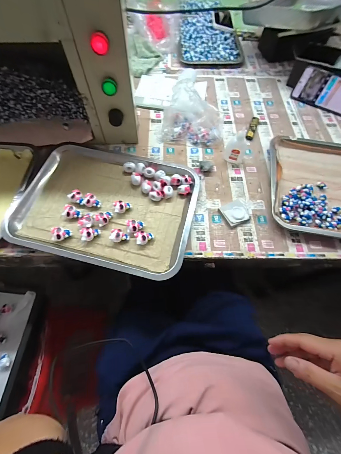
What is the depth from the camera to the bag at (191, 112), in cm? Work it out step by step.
Edge pixels: (191, 69), (191, 144)
Actual span across the view ≈ 18.3 cm
Span in the image = 144 − 69 = 75 px
Focal length ≈ 210 px
Distance = focal length × actual span / span in the image = 210 × 18.3 / 75 = 51.2 cm
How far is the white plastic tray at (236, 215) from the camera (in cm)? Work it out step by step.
Edge pixels: (223, 218), (248, 208)
Actual span across the view ≈ 5.6 cm
Span in the image = √((248 − 223)² + (218 − 208)²) = 27 px
Distance = focal length × actual span / span in the image = 210 × 5.6 / 27 = 43.6 cm
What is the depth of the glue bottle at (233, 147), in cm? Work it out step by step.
Edge pixels: (240, 131), (232, 163)
Actual span across the view ≈ 7.7 cm
Span in the image = √((240 − 232)² + (163 − 131)²) = 33 px
Distance = focal length × actual span / span in the image = 210 × 7.7 / 33 = 49.0 cm
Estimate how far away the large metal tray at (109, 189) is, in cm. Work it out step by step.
Edge pixels: (14, 201), (187, 243)
Actual span across the view ≈ 37.6 cm
Span in the image = √((187 − 14)² + (243 − 201)²) = 178 px
Distance = focal length × actual span / span in the image = 210 × 37.6 / 178 = 44.4 cm
